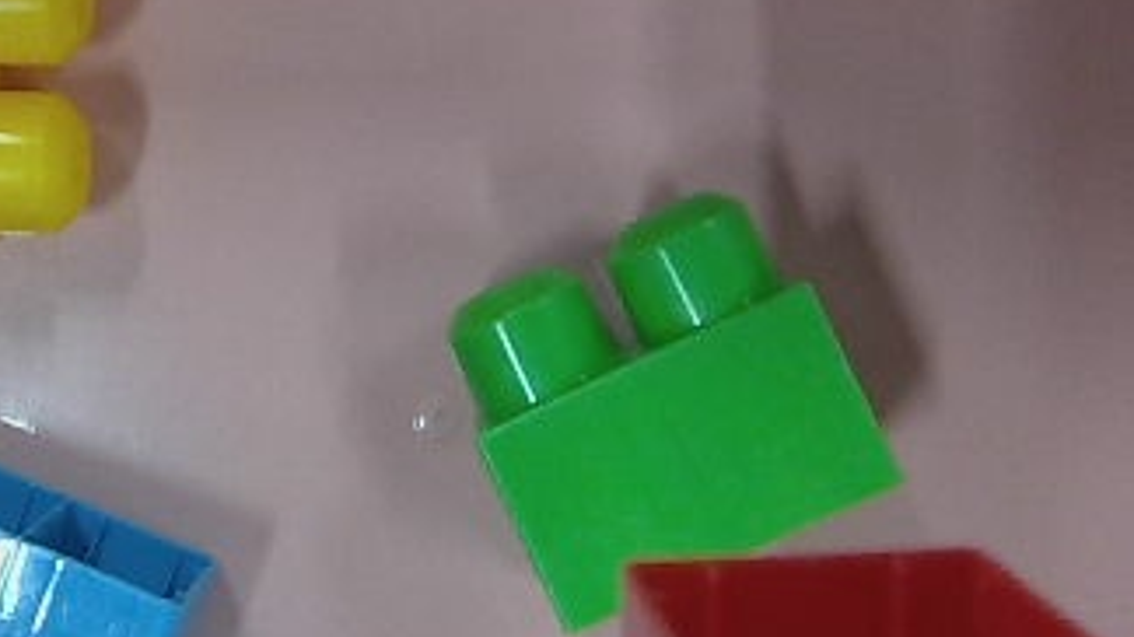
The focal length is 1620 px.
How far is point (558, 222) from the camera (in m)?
0.31
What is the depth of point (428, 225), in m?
0.31
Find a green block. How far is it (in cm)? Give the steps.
Position in the image: (712, 442)
Opposite edges: (493, 480), (827, 326)
Size in pixels = √((827 − 493)² + (480 − 326)²) = 368 px
Actual size ≈ 6.2 cm
Distance from the camera = focal length × actual size ÷ size in pixels = 1620 × 6.2 ÷ 368 = 27.3 cm
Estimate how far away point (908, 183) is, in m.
0.30
